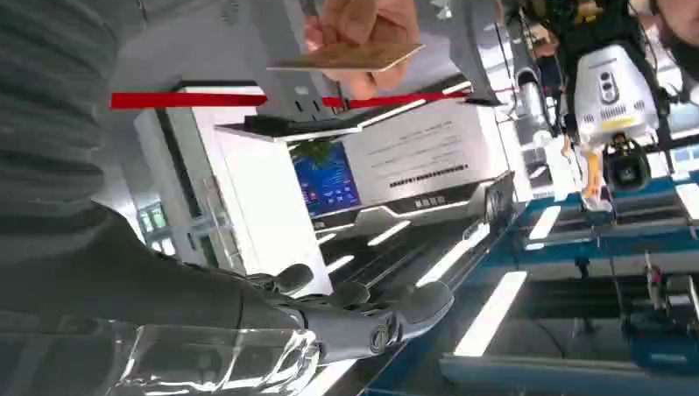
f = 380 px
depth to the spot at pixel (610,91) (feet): 4
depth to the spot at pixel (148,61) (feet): 8
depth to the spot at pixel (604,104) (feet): 4
